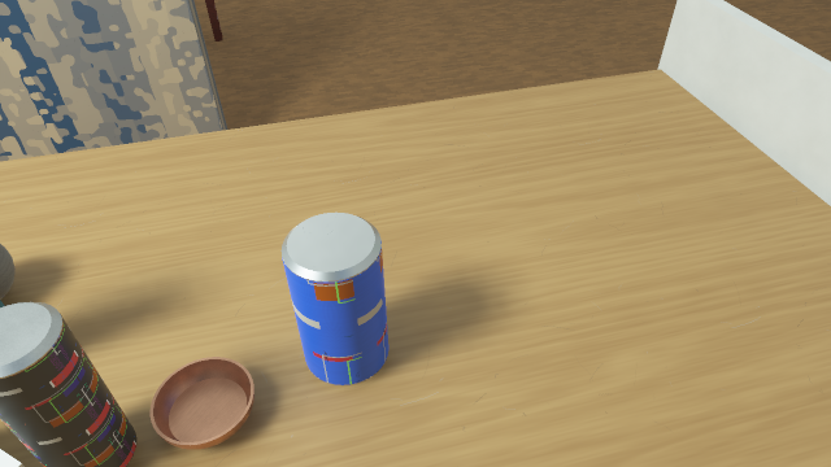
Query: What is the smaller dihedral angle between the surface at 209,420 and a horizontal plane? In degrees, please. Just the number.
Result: 0
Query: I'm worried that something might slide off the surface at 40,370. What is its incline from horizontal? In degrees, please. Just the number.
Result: 90
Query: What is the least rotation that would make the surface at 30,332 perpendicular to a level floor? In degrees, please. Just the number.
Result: 90
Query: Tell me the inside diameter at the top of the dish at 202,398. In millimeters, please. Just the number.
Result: 67
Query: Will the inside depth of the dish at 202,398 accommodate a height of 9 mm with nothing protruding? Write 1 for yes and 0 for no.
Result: 1
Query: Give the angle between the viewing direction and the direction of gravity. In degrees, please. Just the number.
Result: 48
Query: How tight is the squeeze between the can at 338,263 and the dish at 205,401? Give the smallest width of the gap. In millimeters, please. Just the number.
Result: 41
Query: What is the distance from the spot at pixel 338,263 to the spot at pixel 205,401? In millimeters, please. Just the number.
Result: 160
